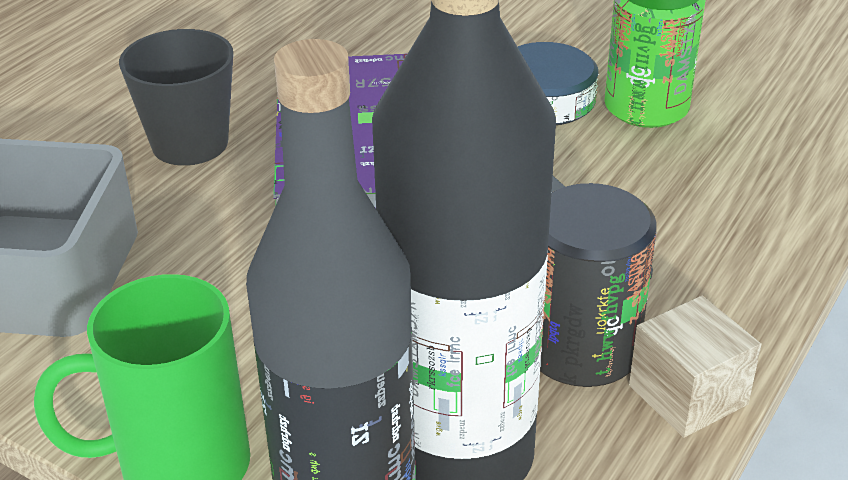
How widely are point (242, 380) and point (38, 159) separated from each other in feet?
0.780

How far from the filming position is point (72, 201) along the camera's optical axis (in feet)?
2.923

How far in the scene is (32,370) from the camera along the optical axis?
783 millimetres

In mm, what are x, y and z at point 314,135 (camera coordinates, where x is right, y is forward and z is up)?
(-45, 499, 43)

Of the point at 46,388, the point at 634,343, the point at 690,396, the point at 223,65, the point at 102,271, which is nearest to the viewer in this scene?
the point at 46,388

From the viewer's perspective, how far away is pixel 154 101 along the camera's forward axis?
914 mm

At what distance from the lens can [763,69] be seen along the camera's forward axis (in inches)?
41.94

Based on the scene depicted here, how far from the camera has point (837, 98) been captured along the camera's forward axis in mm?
1027

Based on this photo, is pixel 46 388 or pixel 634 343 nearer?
pixel 46 388

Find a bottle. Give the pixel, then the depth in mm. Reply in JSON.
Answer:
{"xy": [330, 295], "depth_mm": 531}

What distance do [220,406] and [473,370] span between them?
0.143m

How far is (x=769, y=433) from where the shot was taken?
5.719 ft

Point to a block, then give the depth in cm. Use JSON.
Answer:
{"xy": [693, 365], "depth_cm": 70.5}

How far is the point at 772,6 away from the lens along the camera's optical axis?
45.50 inches

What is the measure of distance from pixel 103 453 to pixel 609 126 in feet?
1.642

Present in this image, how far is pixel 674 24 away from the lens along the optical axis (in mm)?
930

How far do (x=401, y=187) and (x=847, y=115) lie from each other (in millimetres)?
572

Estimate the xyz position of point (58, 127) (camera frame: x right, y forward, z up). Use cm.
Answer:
(-30.2, 100.6, 9.3)
